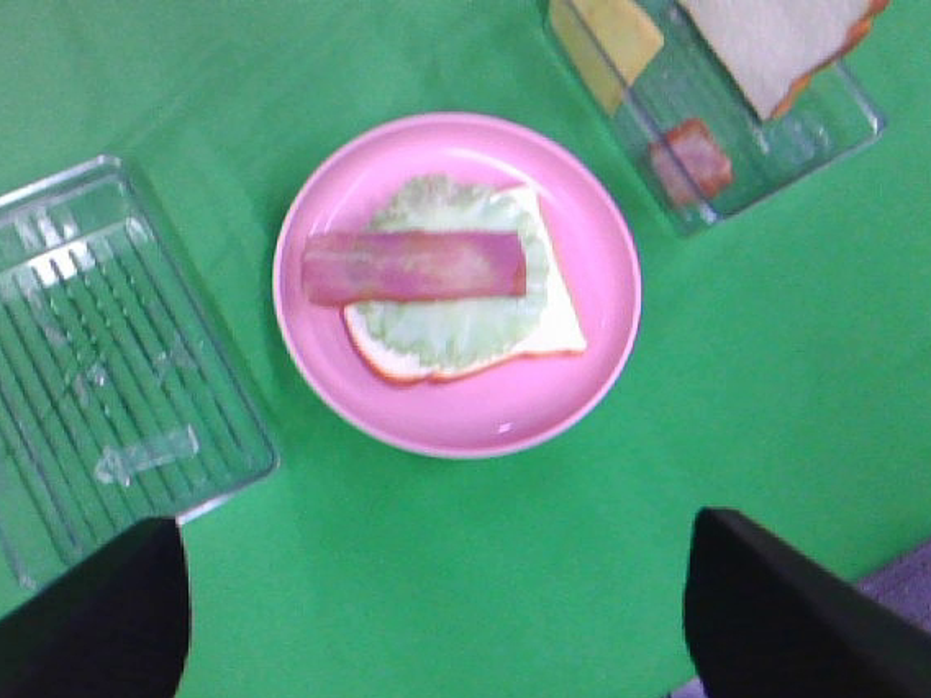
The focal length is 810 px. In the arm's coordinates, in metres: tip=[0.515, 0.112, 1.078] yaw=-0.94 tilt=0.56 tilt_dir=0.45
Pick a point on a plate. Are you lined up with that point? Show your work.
Plate: at (508, 408)
Going straight down, the gripper lands at: (348, 527)
Gap right in the image ≈ 0.090 m
Gap up in the image ≈ 0.069 m
Image right, in the arm's axes = (cos(yaw), sin(yaw)) = (cos(-0.94), sin(-0.94)) = (0.590, -0.808)
Image up, in the arm's axes = (-sin(yaw), cos(yaw)) = (0.808, 0.590)
Move = gap right · image right + gap up · image up = 0.090 · (0.590, -0.808) + 0.069 · (0.808, 0.590) = (0.109, -0.032) m
Target = tip + move = (0.515, 0.112) + (0.109, -0.032) = (0.624, 0.080) m
Length of the move = √(0.109² + (-0.032)²) = 0.114 m
Lined up (within 0.02 m)? 0.114 ≥ 0.02, so no
